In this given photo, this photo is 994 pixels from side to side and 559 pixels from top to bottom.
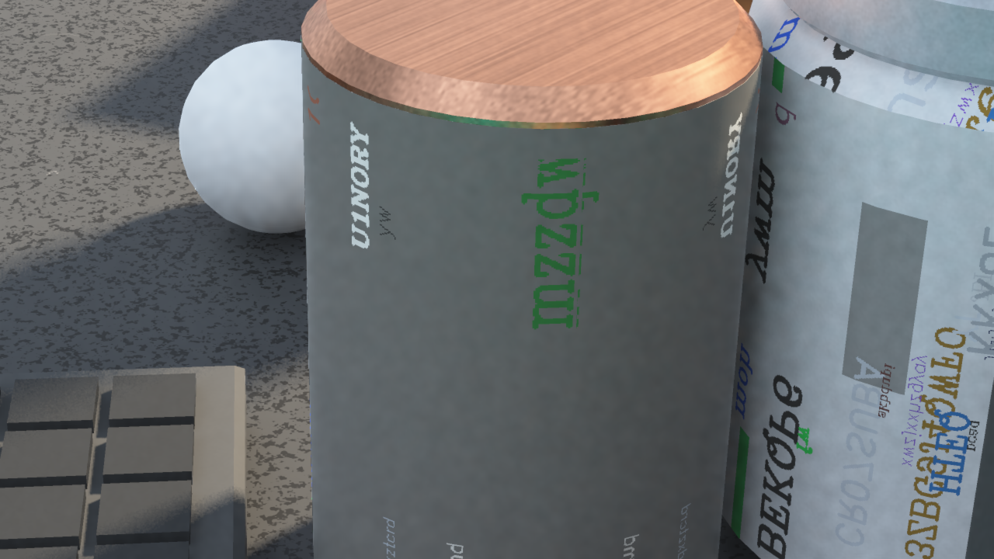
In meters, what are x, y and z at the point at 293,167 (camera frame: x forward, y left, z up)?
(0.473, 0.046, 0.026)

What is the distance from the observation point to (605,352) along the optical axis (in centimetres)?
32.0

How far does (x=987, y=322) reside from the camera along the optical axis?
0.330m

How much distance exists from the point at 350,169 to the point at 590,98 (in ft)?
0.132

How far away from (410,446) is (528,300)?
0.115ft

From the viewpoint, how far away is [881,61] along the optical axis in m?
0.326

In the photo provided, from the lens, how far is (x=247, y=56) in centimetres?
48.0

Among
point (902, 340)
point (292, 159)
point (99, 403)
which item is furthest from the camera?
point (292, 159)

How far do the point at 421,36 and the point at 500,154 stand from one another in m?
0.027

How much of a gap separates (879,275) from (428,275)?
0.245 feet

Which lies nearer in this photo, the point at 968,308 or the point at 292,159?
the point at 968,308

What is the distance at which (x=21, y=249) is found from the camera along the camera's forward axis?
0.490 m

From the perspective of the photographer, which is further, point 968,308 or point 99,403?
point 99,403

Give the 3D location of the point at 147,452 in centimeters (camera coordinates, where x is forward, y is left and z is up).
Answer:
(38.3, 6.5, -3.2)

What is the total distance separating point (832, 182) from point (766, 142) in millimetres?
18

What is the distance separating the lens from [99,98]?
569 mm

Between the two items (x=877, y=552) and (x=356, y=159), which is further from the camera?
(x=877, y=552)

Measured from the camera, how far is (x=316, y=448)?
35.7cm

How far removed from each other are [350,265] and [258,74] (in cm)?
16.0

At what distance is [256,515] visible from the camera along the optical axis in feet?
1.297

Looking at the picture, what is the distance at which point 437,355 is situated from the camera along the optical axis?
322 mm

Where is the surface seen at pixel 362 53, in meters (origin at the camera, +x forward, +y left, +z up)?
(0.312, 0.020, 0.034)

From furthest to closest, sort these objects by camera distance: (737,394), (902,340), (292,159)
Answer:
(292,159)
(737,394)
(902,340)
